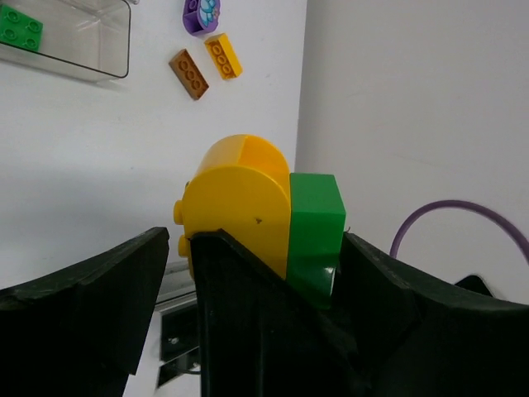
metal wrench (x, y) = not in view
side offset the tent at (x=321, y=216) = can't see any tent
